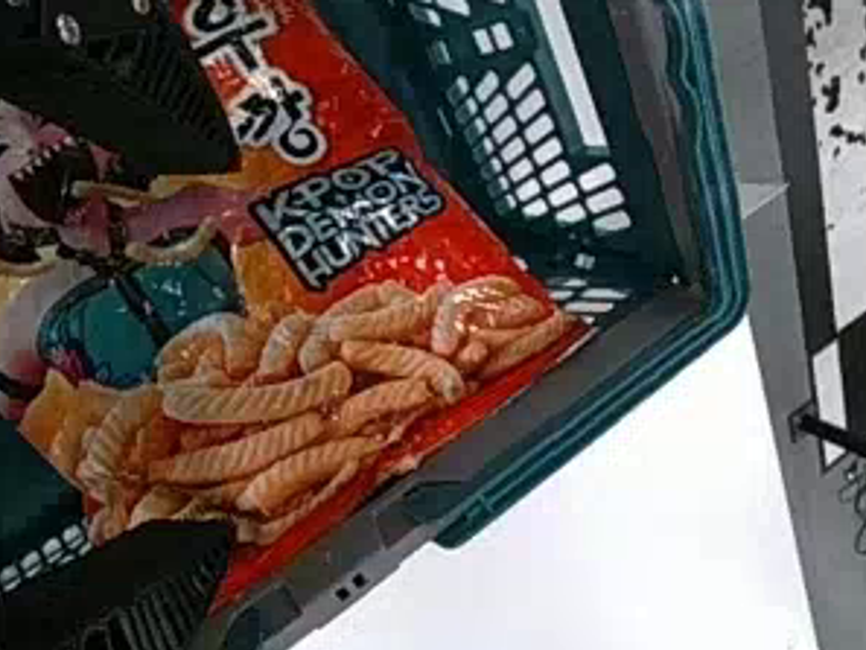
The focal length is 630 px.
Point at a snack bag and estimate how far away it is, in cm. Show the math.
Location: (237, 333)
Endpoints: (7, 417), (405, 122)
Apparent size = √((405 − 7)² + (417 − 122)²) = 495 px
Physical size ≈ 14.7 cm
Depth = focal length × physical size / apparent size = 630 × 14.7 / 495 = 18.7 cm
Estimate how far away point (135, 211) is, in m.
0.179
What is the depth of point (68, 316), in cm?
17.3
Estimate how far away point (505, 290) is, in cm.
20.2
